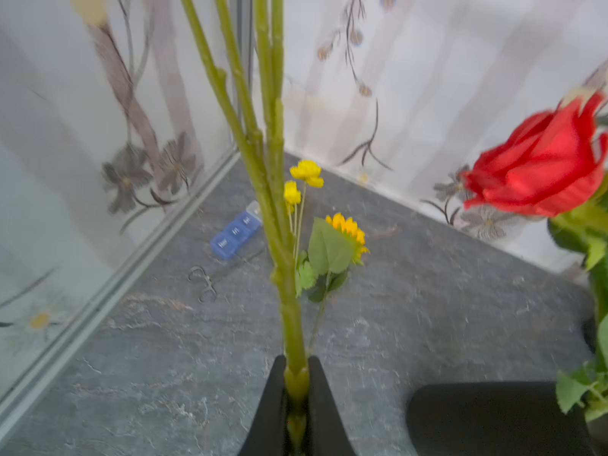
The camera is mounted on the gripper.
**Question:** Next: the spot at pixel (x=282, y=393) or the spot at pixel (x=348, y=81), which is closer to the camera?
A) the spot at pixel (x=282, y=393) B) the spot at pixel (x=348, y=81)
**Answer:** A

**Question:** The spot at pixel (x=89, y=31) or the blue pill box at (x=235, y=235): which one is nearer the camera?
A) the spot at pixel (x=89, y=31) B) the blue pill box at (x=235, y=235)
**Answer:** A

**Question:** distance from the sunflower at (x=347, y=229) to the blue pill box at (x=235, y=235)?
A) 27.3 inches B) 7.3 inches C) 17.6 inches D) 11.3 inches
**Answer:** B

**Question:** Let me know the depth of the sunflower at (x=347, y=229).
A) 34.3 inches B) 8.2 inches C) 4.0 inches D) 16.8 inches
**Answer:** D

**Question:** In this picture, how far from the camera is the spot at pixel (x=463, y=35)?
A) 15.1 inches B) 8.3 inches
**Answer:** A

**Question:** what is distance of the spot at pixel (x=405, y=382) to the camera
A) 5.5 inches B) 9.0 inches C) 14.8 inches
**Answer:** C

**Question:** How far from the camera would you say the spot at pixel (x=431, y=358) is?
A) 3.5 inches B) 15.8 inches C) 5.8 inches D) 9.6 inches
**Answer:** B

